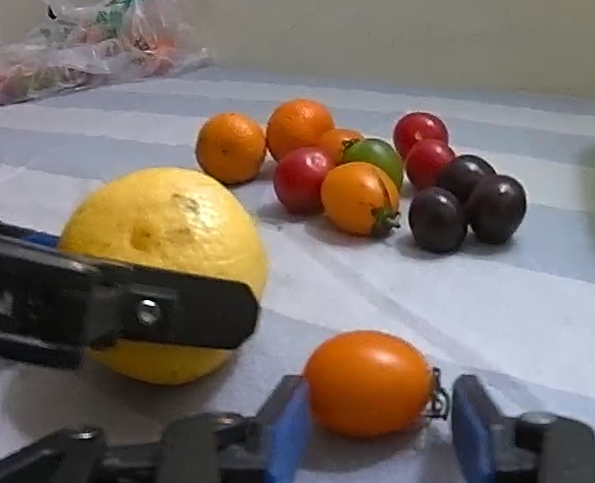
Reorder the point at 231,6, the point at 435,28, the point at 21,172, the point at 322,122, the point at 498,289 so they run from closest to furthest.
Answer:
1. the point at 498,289
2. the point at 322,122
3. the point at 21,172
4. the point at 435,28
5. the point at 231,6

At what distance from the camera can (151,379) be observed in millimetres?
183

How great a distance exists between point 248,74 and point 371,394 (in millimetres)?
503

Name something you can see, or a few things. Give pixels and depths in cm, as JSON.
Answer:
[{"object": "small orange tomato", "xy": [368, 383], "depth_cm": 15.4}, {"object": "yellow citrus", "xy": [162, 224], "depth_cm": 17.1}]

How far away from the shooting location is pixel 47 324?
0.116m

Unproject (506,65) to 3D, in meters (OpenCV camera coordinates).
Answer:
(0.176, -0.152, 0.515)

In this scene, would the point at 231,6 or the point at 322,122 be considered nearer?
the point at 322,122

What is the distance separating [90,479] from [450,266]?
185 mm

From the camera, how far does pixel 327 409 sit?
0.520ft

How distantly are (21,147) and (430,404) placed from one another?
0.409 metres

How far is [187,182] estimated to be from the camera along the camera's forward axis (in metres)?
0.183

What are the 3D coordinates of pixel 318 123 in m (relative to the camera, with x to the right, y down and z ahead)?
(0.010, -0.061, 0.328)

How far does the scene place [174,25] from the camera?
0.659 metres

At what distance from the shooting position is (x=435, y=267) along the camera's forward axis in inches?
9.62

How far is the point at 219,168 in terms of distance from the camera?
1.078 feet

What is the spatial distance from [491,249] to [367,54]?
374 millimetres

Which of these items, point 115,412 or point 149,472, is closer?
point 149,472

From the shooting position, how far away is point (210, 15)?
2.145 ft
